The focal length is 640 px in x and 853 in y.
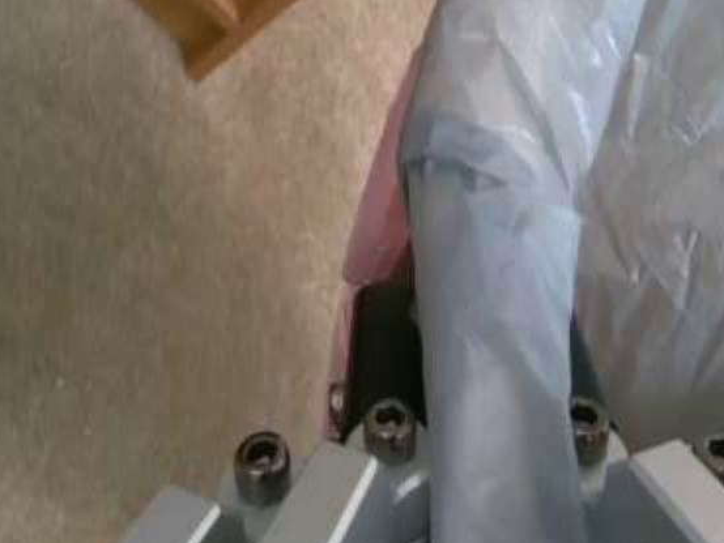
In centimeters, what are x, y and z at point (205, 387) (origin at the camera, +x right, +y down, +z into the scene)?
(-11.1, 6.2, 46.2)

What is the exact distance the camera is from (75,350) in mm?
400

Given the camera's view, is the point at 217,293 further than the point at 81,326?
Yes

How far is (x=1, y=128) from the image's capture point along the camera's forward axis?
0.39 m

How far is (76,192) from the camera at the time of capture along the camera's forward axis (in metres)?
0.41

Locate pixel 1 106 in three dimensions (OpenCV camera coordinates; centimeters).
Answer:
(-21.5, -7.4, 38.8)

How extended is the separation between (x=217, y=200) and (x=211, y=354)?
0.292 ft

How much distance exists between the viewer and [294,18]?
1.913 feet

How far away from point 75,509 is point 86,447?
28 mm

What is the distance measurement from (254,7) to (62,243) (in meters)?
0.17

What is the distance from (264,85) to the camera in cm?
54.3

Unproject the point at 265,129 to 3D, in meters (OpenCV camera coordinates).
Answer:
(-0.080, -0.089, 0.537)

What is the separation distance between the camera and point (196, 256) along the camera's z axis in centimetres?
47.1

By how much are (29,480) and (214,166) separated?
0.21m

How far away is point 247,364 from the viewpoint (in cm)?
49.1

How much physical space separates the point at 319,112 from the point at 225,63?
0.336 feet

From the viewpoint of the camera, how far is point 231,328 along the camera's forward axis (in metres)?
0.48

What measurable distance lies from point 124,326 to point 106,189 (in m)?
0.07

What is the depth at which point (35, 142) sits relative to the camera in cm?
40.0
